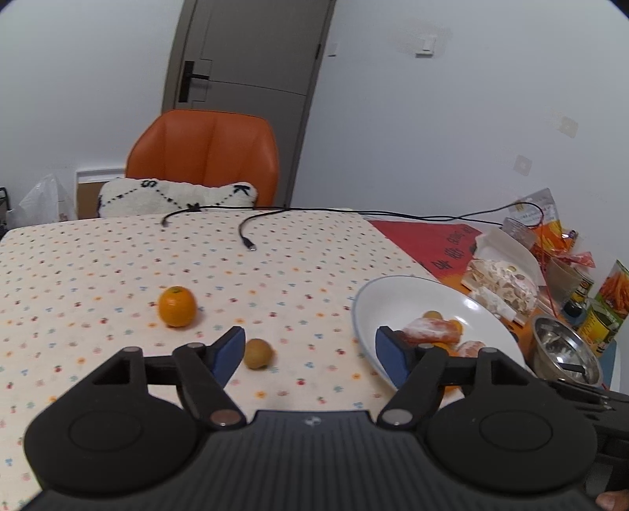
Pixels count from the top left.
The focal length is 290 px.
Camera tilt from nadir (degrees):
63
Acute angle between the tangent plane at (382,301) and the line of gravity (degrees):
49
